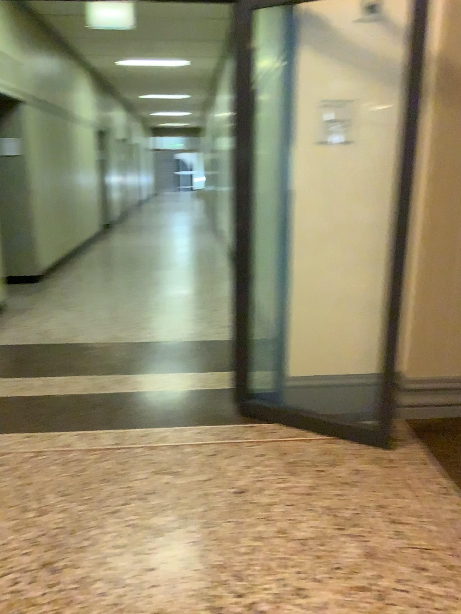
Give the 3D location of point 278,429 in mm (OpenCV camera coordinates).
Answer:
(282, 744, 2938)

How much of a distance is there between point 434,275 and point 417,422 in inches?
34.6

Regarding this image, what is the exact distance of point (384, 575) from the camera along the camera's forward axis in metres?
1.88

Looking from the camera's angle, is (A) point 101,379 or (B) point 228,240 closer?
(B) point 228,240

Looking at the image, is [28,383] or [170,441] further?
[28,383]

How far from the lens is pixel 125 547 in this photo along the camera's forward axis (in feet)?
6.63

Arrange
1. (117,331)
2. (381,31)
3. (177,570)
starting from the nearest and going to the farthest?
1. (177,570)
2. (381,31)
3. (117,331)

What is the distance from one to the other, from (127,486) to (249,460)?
63cm

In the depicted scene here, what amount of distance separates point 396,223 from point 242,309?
0.97 metres

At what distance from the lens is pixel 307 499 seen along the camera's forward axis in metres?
2.31

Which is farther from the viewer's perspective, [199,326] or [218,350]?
[199,326]

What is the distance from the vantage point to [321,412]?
10.3ft

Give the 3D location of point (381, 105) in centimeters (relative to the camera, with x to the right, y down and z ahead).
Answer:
(82, -105, 275)

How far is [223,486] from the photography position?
2.40 meters

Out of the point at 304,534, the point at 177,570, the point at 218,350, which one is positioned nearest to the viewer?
the point at 177,570

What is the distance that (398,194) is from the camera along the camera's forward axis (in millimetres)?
2537

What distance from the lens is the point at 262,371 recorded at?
3111mm

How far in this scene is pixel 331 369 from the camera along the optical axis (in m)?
3.16

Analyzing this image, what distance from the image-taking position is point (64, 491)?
7.74 feet

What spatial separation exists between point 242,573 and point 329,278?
1.69 m

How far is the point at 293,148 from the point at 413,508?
1.89 meters

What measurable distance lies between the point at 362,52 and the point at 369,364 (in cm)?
177

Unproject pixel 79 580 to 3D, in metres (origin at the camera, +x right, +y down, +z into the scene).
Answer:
(-0.55, 1.02, 1.85)
